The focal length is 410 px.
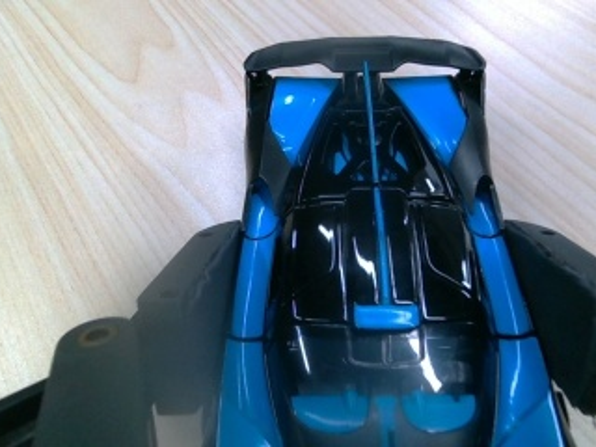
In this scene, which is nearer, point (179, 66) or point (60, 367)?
point (60, 367)

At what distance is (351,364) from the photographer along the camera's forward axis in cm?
7.4

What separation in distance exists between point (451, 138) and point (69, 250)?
116 mm

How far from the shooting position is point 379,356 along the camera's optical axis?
0.073 metres

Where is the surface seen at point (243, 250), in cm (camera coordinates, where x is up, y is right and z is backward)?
(-0.6, -1.2, -8.9)

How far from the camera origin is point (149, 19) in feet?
0.607

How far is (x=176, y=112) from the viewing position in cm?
15.6

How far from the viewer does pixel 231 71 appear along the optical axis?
0.164m

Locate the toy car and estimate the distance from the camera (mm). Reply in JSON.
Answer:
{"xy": [369, 280], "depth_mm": 77}

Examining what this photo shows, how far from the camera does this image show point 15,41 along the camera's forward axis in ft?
0.606

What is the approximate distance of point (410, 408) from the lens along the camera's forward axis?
70 mm

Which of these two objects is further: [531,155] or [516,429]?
[531,155]

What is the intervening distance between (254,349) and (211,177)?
7.6 centimetres

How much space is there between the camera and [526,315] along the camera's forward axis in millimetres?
75

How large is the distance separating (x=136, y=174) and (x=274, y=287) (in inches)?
3.29

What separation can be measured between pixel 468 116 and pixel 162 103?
11.5 cm

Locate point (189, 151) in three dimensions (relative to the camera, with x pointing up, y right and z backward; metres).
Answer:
(0.025, -0.038, -0.146)
